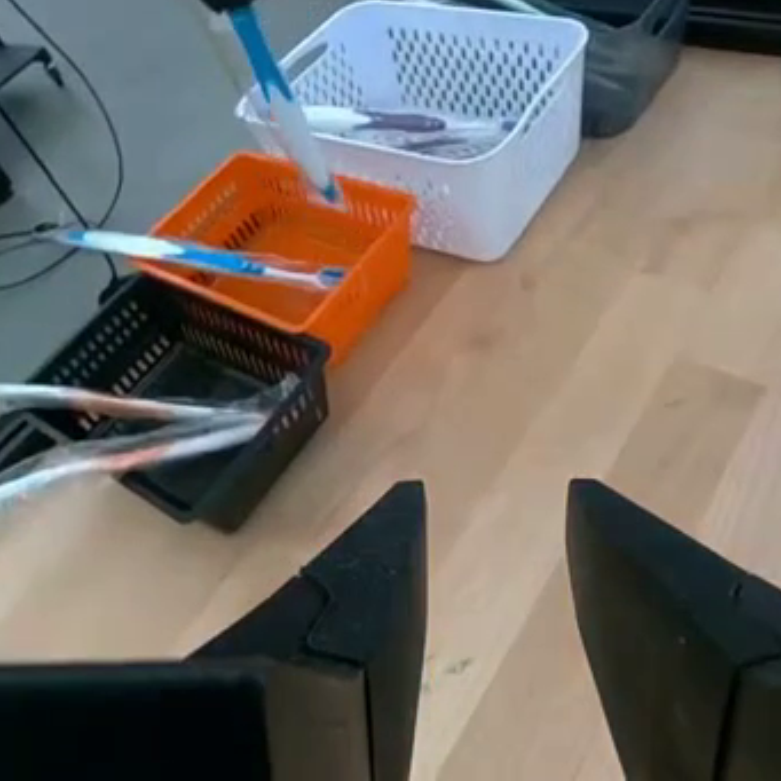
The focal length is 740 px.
Find: distance between gripper tips and the orange bin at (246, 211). Report lengths in cm. Answer in JSON.
Answer: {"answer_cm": 44.1}
Find: distance between gripper tips and the toothbrush at (179, 253). Report lengths in cm. Answer in JSON.
Answer: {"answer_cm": 38.2}
